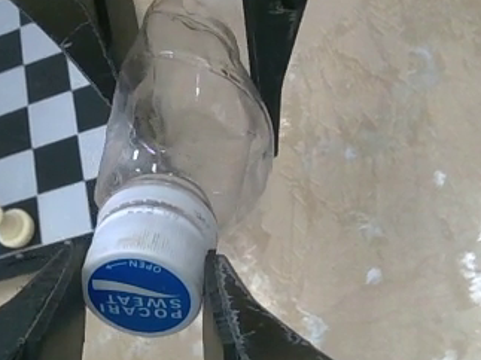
### Bucketing x into two bins where bin 0 is the right half, which does the bottle cap at column 157, row 231 fall in, column 0 or column 1?
A: column 0
B: column 1
B

### If someone accidentally deleted half the image and the bottle cap at column 157, row 231 vanished, which half went, right or left?
A: left
B: right
A

